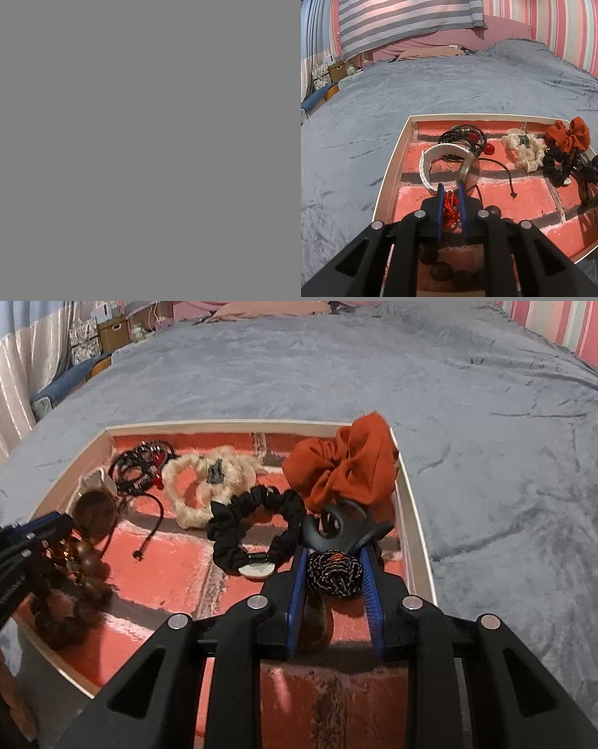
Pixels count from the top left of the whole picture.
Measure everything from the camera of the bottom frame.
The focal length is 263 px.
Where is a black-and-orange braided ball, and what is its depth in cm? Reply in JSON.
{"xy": [335, 573], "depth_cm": 11.5}
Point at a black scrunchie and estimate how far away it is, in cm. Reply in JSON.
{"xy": [246, 525], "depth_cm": 17.8}
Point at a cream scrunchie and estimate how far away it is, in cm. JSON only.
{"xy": [200, 491], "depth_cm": 17.9}
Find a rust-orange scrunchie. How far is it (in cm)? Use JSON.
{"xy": [348, 470], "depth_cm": 16.5}
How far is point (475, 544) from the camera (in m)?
0.171
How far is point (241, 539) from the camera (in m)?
0.169
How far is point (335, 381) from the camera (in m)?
0.385
